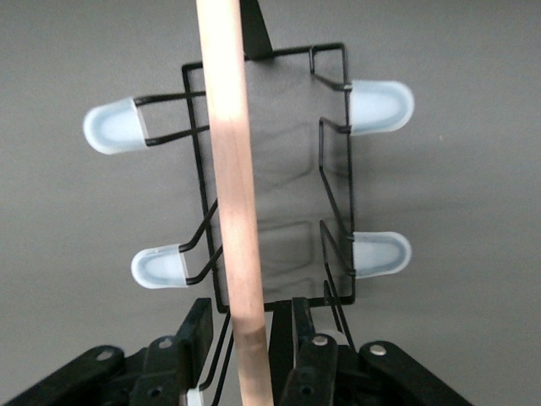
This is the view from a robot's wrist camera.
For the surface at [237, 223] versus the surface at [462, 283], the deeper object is the surface at [462, 283].
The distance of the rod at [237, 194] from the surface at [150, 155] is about 20.8 centimeters.
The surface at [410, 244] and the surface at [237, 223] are 23.1 centimeters apart.
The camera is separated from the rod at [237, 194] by 11.2 centimeters.
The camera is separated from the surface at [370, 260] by 14.4 centimeters.
